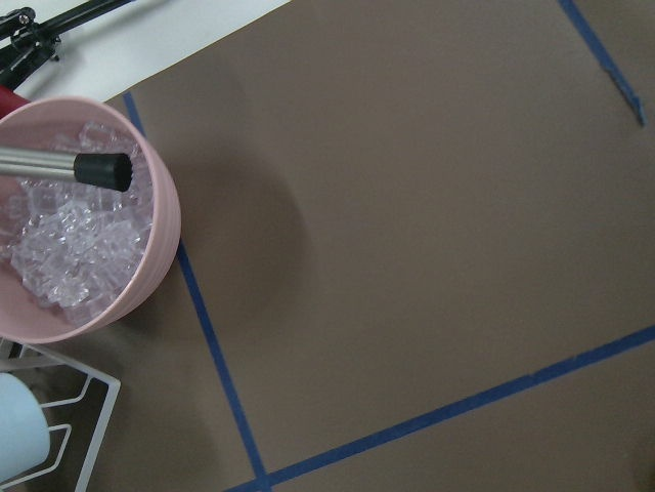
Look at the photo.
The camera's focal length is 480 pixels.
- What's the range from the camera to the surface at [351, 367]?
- Roughly 39 cm
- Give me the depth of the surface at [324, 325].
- Roughly 40 cm
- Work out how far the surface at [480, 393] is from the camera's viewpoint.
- Roughly 37 cm
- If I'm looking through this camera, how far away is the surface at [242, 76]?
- Roughly 45 cm
